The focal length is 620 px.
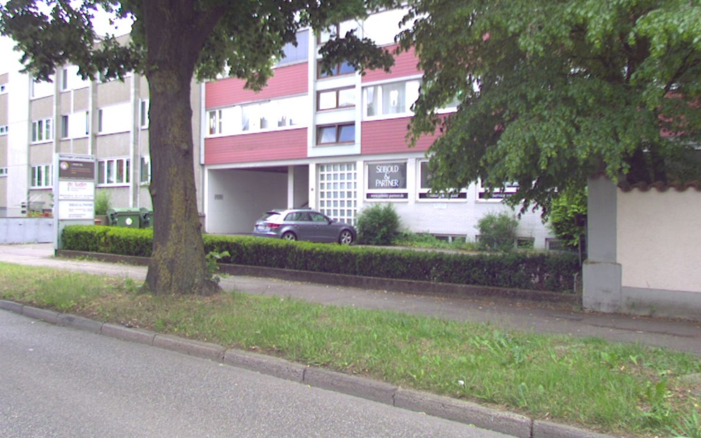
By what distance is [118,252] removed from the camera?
17318mm

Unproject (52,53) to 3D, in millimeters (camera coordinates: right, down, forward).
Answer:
(-4918, -2658, 9973)

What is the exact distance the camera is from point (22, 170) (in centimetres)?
4543

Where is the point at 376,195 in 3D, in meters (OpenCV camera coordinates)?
(1.08, -0.99, 26.42)

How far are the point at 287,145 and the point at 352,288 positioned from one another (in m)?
18.7

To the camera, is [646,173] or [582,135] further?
[646,173]

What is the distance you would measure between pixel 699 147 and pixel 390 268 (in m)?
5.38

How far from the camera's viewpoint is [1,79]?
48443 mm

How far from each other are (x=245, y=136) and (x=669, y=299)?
25.2 meters

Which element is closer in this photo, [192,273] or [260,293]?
[192,273]

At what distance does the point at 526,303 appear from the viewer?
9678 mm

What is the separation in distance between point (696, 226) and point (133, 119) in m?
33.0

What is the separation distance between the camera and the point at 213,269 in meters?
9.39

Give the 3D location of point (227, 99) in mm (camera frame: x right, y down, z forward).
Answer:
(-6491, -6102, 32266)

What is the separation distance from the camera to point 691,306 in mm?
8330

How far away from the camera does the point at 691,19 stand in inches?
230

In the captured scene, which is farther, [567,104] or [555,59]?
[555,59]

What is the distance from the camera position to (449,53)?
10.1m

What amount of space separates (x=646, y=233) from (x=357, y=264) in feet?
16.9

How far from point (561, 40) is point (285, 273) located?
23.6ft

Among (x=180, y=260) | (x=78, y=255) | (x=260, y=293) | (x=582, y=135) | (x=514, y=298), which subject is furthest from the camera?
(x=78, y=255)

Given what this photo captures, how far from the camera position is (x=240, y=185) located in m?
35.5

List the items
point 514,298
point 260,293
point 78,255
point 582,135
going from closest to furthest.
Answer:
point 582,135
point 514,298
point 260,293
point 78,255
